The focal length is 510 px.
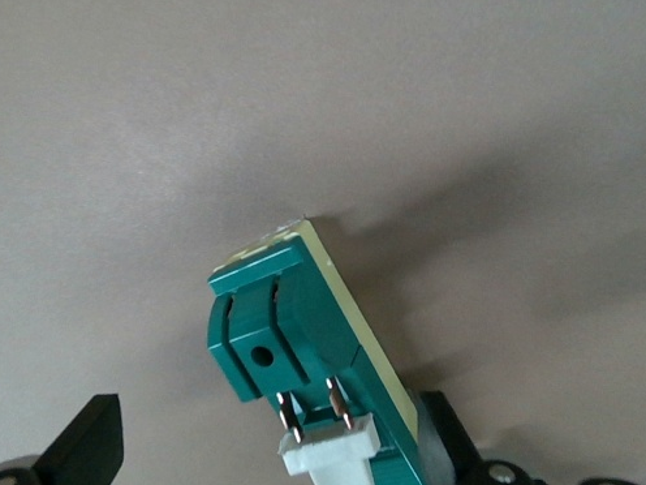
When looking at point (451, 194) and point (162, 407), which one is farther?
point (162, 407)

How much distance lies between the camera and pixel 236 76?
0.190m

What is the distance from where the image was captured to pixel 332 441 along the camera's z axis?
0.621 feet

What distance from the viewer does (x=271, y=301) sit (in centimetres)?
18.3

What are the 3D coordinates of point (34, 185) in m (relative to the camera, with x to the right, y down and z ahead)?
(-0.139, -0.027, 0.235)

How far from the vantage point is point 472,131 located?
0.178 m

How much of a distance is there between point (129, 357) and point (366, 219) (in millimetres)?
150

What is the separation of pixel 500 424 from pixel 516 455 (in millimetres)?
17

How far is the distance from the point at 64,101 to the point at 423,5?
0.155 meters

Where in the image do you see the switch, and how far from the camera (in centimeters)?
(309,360), 17.5 centimeters

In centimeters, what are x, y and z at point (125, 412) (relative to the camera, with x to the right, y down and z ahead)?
(-10.9, 9.4, 27.8)

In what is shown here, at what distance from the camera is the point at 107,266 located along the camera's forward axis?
0.242 metres

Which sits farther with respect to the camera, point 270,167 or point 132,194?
point 132,194

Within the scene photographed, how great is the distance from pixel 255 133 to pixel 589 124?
0.390 ft

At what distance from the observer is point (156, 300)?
0.242 metres

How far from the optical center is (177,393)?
0.262 metres

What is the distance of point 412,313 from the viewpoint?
211 millimetres

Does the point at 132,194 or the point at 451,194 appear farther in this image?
the point at 132,194
